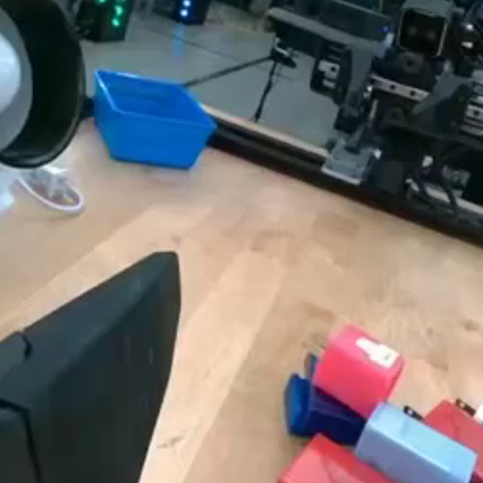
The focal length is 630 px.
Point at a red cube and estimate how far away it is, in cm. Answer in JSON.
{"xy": [360, 366], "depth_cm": 32.8}
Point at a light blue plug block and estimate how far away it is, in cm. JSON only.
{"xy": [403, 447], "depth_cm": 30.4}
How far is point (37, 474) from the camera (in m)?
0.061
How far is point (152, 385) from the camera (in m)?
0.092
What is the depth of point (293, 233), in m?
0.609
